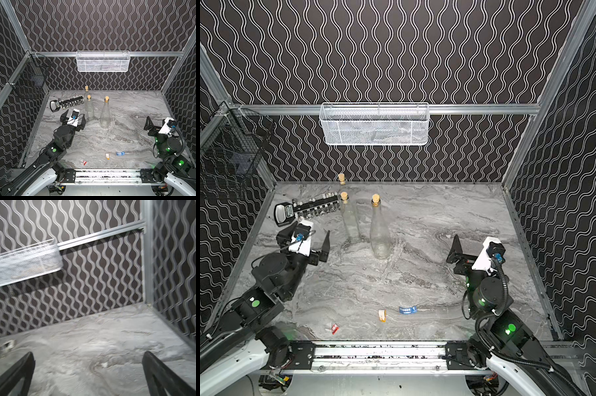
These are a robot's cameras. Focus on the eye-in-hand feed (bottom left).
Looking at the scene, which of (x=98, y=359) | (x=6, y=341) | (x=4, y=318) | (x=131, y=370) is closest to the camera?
(x=131, y=370)

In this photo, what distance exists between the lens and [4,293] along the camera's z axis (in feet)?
1.973

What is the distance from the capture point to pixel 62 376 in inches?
15.23

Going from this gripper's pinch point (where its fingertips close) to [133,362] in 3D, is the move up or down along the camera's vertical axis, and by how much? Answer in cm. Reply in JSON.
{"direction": "down", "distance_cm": 15.6}

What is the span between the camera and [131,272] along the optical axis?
0.656 m

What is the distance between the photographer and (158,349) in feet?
1.365

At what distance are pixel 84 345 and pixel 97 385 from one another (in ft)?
0.534

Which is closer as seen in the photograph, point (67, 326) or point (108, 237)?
point (108, 237)

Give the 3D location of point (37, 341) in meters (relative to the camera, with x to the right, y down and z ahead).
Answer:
(-0.321, 0.213, 0.562)

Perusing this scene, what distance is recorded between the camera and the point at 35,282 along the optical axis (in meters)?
0.603

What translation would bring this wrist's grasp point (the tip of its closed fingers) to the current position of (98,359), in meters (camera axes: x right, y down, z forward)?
(0.007, 0.168, 0.325)

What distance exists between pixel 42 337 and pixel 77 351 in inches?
9.72

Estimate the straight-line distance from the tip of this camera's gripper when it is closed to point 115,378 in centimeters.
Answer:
32.5

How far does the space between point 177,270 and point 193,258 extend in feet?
0.263

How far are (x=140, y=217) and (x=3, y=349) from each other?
92.2 cm

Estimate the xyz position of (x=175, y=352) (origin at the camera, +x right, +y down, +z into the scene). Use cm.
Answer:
(26.1, 17.1, 39.6)

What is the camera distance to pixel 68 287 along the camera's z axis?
0.640 meters

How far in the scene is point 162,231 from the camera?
0.481m

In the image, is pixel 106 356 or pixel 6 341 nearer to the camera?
pixel 106 356

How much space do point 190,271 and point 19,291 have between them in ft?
2.640

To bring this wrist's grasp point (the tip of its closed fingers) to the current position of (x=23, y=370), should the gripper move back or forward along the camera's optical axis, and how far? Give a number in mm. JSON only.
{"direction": "back", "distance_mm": 20}

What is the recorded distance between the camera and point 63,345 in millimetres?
506

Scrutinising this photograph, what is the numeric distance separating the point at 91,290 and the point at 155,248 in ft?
1.273

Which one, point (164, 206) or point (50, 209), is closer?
point (164, 206)

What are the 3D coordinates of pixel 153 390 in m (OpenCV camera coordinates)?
(0.041, 0.064, 0.087)

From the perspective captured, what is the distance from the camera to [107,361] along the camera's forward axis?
0.406 metres

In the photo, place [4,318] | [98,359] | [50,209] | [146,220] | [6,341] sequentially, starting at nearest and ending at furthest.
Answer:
[98,359], [50,209], [146,220], [6,341], [4,318]
